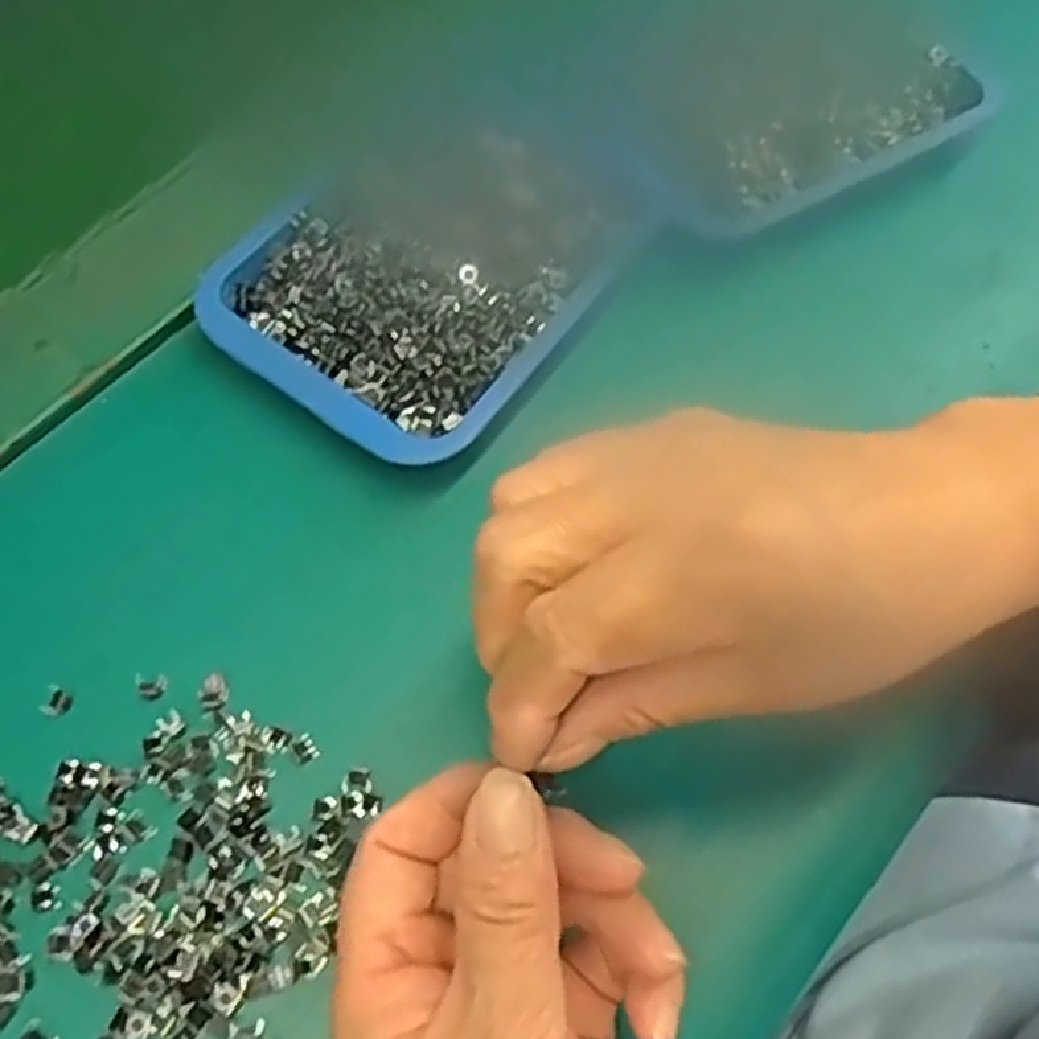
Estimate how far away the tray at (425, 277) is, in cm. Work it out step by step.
Endpoints: (291, 400), (578, 116)
Physical size ≈ 14.8 cm
Size in the image = √((578 − 291)² + (400 − 116)²) = 404 px
Focal length ≈ 960 px
Depth = focal length × physical size / size in the image = 960 × 14.8 / 404 = 35.2 cm
